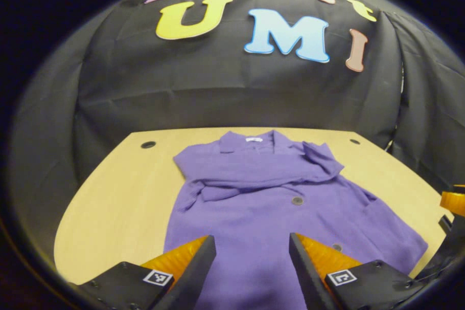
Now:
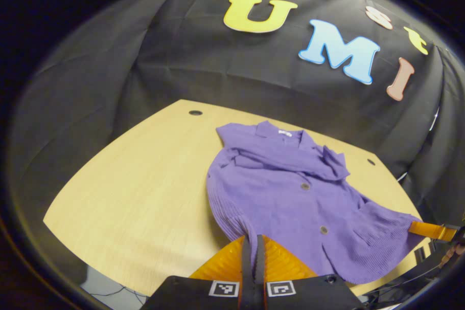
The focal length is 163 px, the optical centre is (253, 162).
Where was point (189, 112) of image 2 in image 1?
[142, 145]
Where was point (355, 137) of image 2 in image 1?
[330, 121]
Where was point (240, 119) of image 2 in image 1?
[199, 139]
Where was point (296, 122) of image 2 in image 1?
[261, 123]
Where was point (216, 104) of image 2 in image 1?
[170, 127]
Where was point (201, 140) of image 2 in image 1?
[159, 175]
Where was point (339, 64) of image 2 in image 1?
[290, 48]
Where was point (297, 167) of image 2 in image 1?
[280, 179]
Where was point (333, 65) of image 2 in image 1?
[284, 51]
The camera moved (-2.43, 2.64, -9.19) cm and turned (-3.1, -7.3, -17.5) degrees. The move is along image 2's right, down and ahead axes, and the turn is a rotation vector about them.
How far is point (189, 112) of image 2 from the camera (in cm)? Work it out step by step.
Match in image 1: (142, 145)
Lens distortion: too large to triangulate
Depth by eye ≈ 64.9 cm
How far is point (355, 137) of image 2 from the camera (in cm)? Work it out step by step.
Match in image 1: (330, 121)
Lens distortion: too large to triangulate
Depth by eye ≈ 79.2 cm
